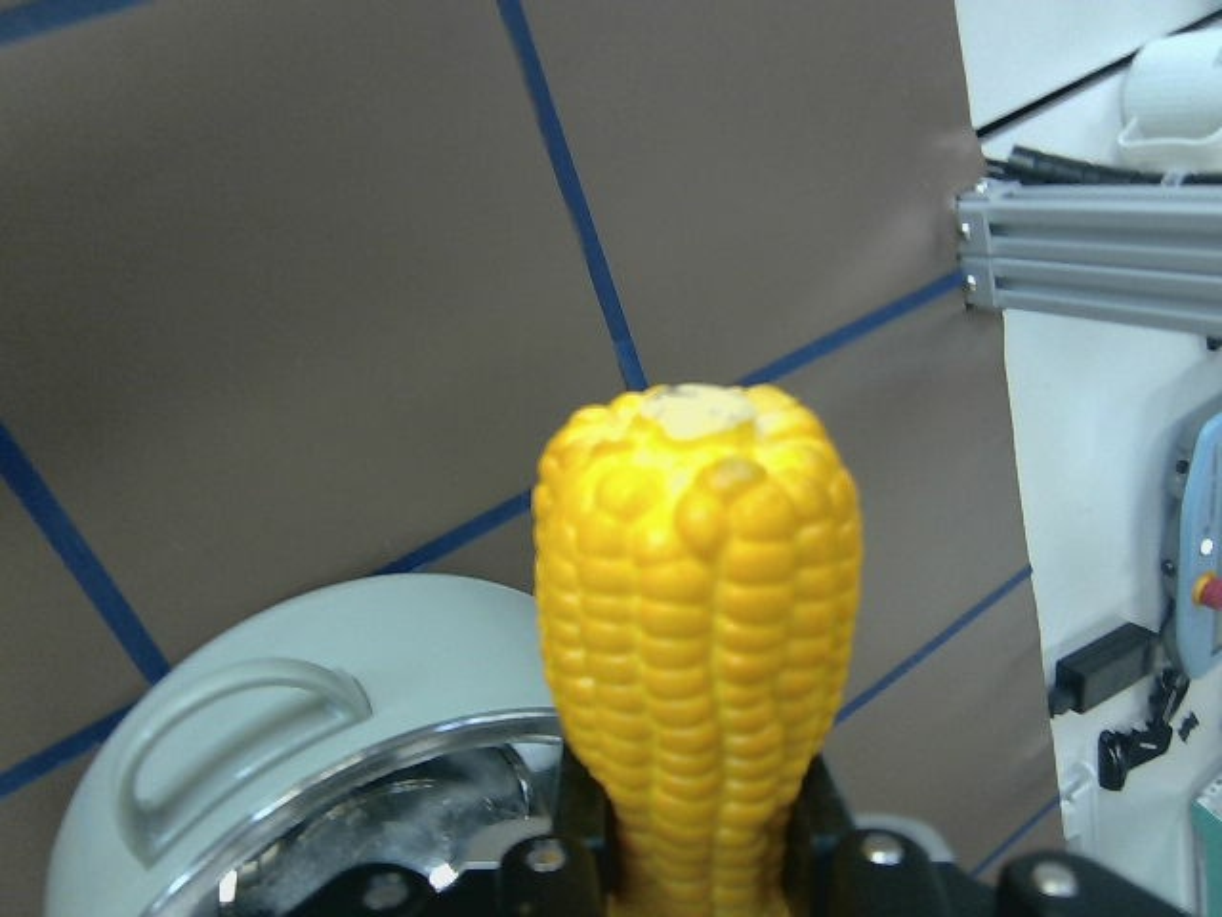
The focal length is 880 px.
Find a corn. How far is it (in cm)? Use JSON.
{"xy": [697, 524], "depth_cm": 10.5}
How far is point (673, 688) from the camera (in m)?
0.114
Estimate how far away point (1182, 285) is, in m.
0.384
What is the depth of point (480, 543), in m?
0.407
